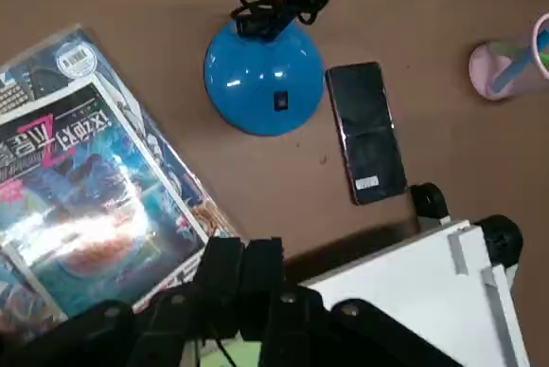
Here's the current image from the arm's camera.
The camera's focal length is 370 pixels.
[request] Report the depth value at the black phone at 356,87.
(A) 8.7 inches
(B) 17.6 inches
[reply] (B)
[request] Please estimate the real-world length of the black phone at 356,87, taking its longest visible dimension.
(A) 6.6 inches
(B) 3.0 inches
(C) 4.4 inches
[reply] (A)
